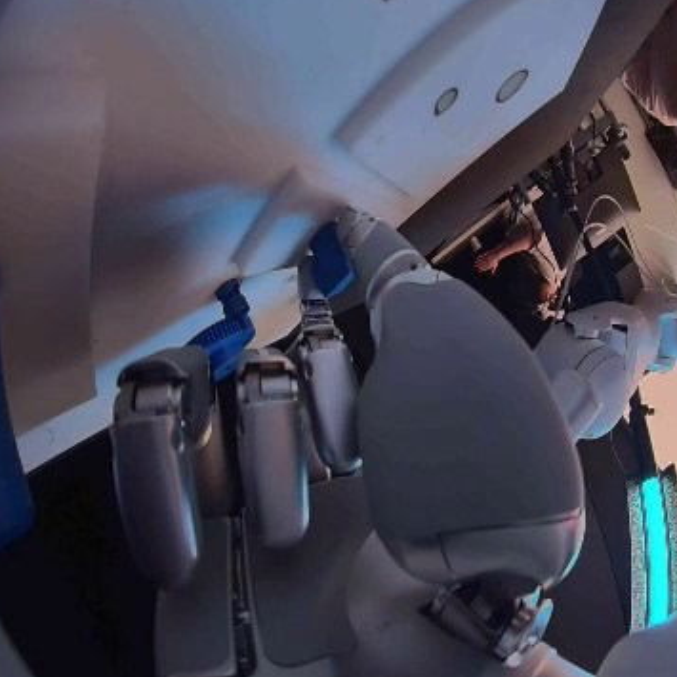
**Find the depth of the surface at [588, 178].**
The camera is 75.6 cm from the surface at [588, 178].

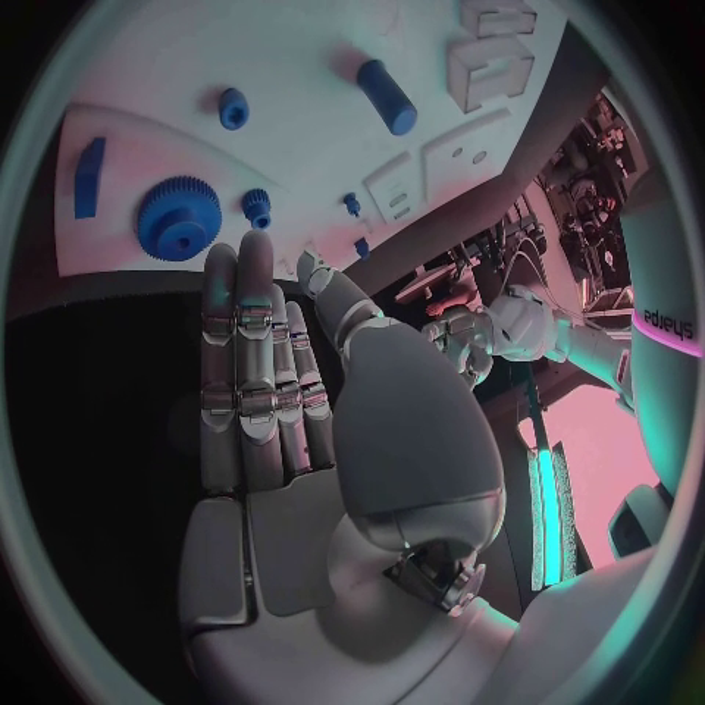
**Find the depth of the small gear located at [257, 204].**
The camera is 12.7 cm from the small gear located at [257, 204].

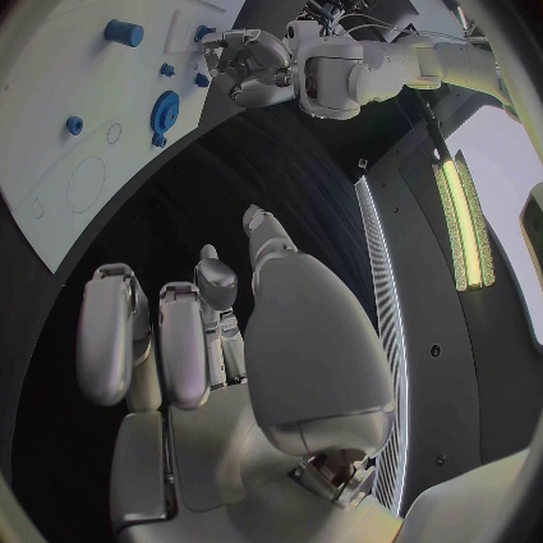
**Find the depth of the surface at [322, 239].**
The camera is 126.1 cm from the surface at [322, 239].

